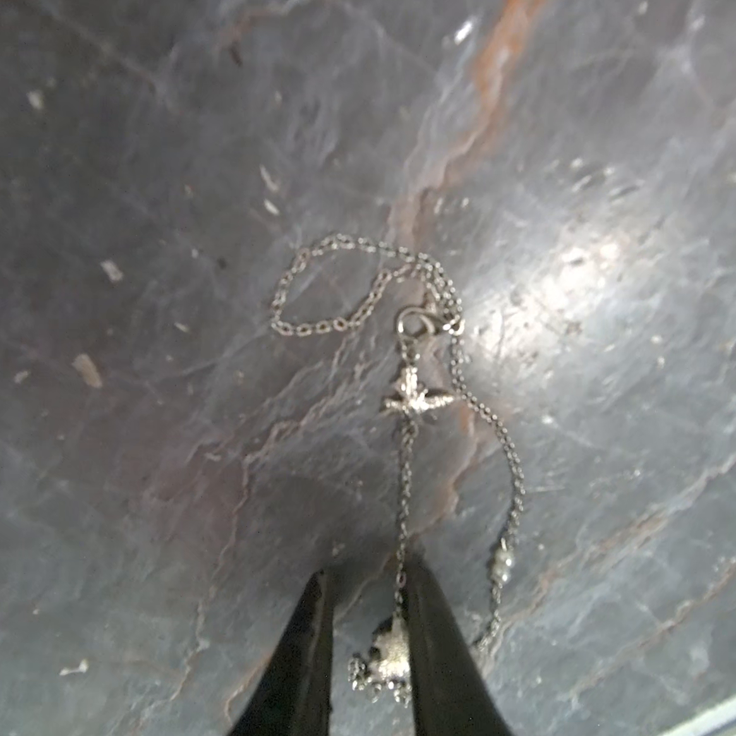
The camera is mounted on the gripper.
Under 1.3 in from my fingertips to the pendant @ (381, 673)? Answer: yes
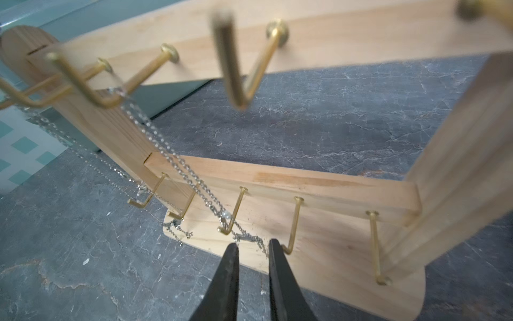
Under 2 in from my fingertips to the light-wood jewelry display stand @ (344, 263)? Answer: no
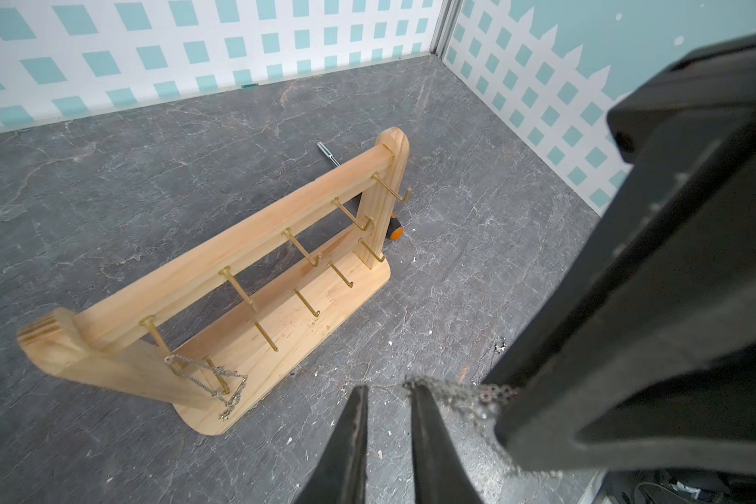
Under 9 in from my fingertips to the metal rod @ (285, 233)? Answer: yes
